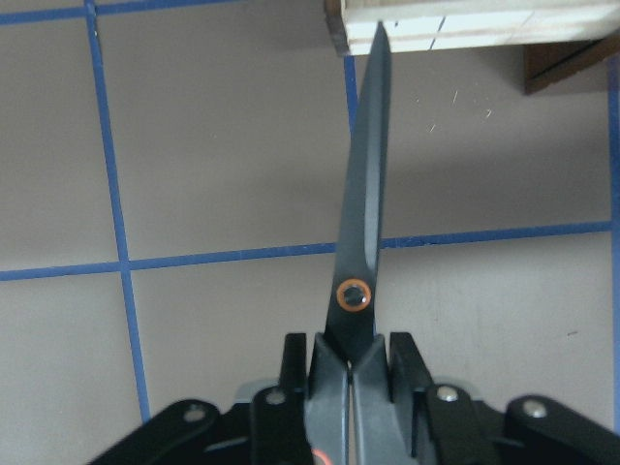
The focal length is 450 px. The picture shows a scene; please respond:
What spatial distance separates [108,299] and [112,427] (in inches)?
5.30

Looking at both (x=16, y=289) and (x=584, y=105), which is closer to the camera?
(x=584, y=105)

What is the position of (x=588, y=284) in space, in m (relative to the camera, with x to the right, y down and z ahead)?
(0.262, 0.051, 0.427)

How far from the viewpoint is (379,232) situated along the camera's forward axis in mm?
136

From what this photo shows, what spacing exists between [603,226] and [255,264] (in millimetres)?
334

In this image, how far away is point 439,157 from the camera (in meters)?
0.425

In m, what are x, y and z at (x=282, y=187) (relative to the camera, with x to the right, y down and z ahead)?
(-0.031, -0.043, 0.434)

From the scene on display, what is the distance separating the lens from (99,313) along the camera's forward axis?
17.86 inches

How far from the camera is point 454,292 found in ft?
1.421

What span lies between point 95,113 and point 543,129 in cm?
43.0

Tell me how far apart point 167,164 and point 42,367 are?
0.818 feet

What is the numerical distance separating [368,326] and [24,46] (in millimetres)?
477

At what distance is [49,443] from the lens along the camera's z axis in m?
0.467

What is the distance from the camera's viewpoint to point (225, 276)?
17.47 inches

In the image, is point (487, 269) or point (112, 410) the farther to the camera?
point (112, 410)

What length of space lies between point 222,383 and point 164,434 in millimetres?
374

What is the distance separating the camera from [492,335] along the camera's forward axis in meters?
0.434

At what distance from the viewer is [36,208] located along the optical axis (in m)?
0.448

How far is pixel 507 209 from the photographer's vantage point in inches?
16.76

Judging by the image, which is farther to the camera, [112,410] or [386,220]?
[112,410]

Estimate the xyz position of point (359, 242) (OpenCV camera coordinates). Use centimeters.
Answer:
(1.4, 0.3, 13.5)
